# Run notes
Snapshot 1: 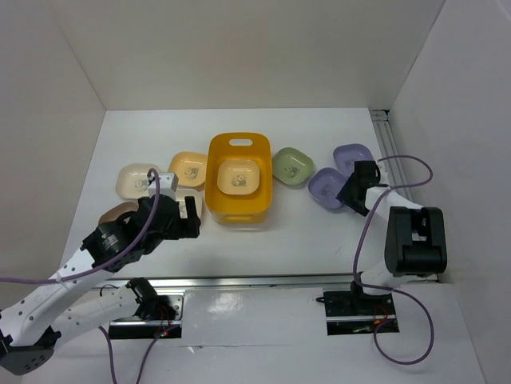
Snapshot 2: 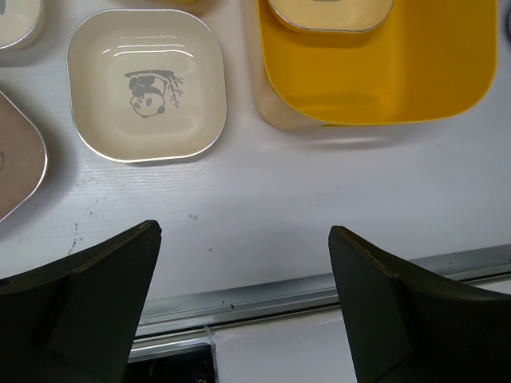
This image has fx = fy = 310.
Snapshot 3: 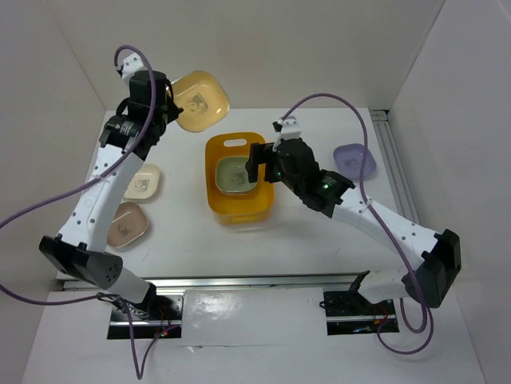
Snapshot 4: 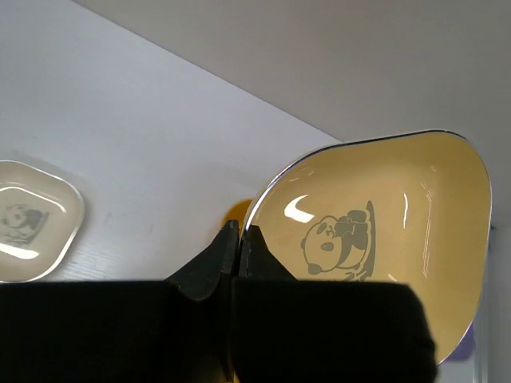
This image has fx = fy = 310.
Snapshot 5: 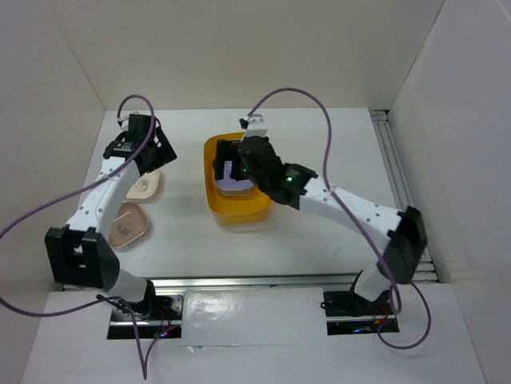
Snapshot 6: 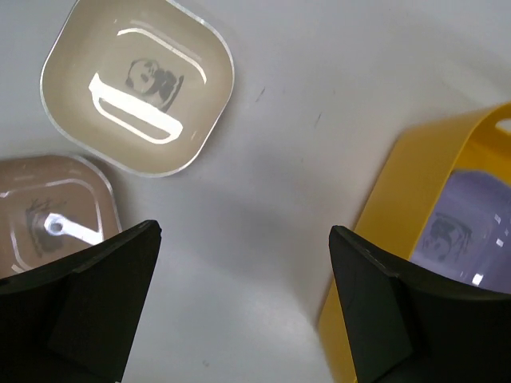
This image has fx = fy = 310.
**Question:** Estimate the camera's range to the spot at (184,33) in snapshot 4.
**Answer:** approx. 522 mm

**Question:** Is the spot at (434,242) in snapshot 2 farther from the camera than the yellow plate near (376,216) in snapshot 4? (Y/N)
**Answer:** Y

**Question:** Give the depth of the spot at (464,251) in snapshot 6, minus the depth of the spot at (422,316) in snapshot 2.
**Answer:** 264 mm

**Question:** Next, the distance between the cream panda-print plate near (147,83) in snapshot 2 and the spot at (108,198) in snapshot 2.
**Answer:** approx. 127 mm

